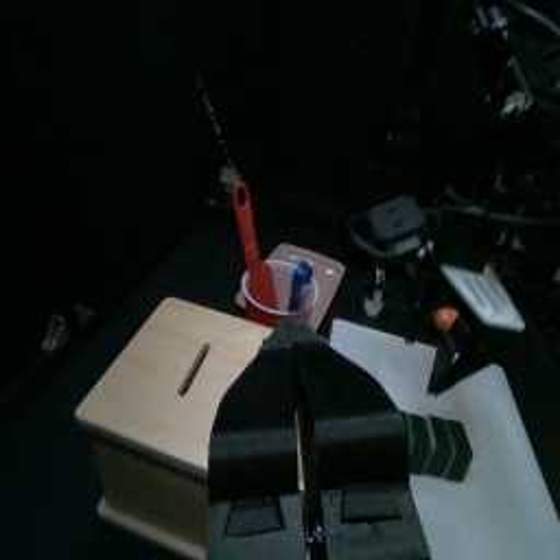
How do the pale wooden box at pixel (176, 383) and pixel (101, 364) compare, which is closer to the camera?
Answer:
the pale wooden box at pixel (176, 383)
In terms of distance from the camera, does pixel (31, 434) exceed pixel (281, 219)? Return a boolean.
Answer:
false
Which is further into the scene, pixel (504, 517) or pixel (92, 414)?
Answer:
pixel (504, 517)
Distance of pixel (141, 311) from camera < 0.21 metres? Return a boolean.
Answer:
false
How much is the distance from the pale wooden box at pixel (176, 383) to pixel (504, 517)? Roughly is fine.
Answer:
0.32 metres
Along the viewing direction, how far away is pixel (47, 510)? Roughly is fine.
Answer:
0.28 metres
